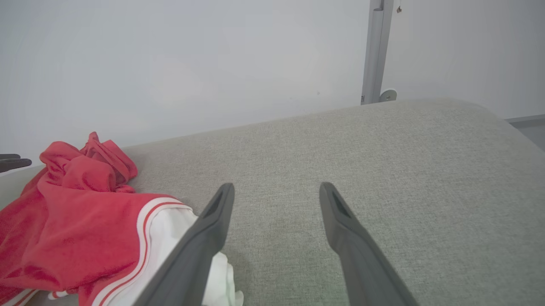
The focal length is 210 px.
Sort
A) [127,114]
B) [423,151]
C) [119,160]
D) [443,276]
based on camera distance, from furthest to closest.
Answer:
[127,114] → [119,160] → [423,151] → [443,276]

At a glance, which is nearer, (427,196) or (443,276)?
(443,276)

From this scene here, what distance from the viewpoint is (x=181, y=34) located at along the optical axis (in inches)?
16.06

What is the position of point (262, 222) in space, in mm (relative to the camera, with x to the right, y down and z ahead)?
(-10, 72, 214)

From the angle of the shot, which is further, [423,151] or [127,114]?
[127,114]

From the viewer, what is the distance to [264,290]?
0.171 metres

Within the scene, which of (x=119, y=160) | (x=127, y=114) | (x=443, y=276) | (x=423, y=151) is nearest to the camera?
(x=443, y=276)

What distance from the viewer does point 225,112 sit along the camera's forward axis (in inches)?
20.55

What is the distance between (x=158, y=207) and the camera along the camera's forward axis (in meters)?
0.192

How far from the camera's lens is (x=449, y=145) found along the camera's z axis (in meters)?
0.252

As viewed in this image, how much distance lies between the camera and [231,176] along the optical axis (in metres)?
0.271

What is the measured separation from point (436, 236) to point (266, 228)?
0.150 m

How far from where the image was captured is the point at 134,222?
0.627 feet

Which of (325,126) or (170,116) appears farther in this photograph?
(170,116)

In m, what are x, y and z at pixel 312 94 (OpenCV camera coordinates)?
(0.098, -0.137, 0.503)

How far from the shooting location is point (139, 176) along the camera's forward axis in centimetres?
31.1

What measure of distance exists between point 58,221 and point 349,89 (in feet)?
1.758

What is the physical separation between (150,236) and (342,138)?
25.2 cm

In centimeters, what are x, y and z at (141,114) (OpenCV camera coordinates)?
(-32.0, -9.4, 51.2)

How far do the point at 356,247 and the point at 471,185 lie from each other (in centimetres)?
22.1

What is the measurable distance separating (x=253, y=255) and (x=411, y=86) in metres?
0.594

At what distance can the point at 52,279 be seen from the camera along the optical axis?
17.9cm

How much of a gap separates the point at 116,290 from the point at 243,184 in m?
0.151
